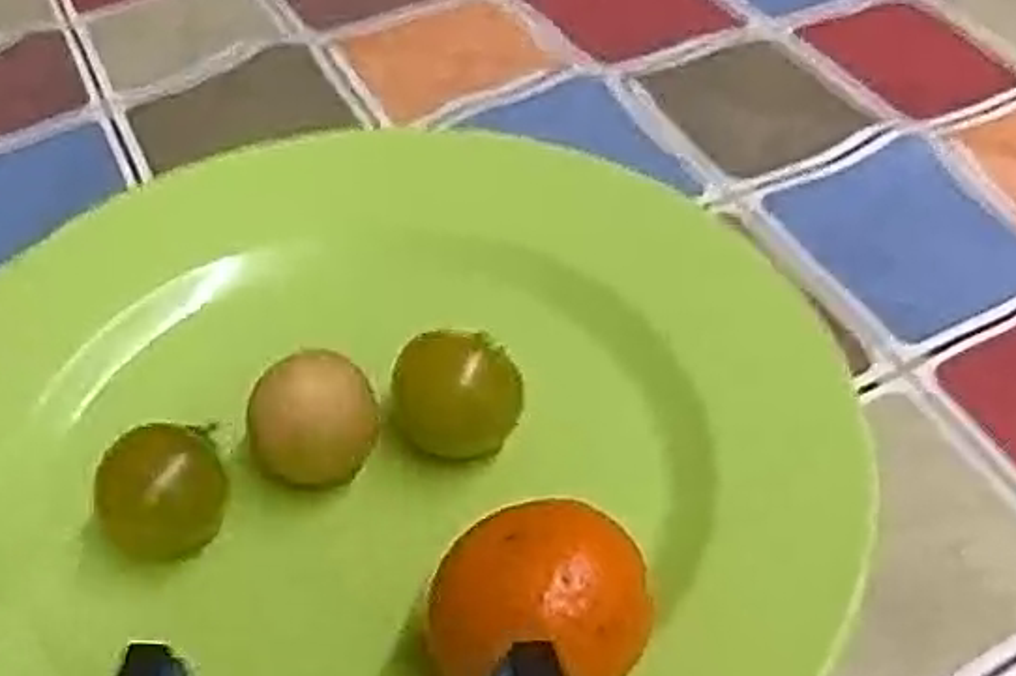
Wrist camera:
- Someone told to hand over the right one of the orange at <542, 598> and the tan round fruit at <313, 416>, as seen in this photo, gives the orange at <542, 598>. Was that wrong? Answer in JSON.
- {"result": "no"}
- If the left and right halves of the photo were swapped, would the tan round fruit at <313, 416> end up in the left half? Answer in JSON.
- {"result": "no"}
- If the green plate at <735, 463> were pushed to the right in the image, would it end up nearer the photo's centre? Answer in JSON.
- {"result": "no"}
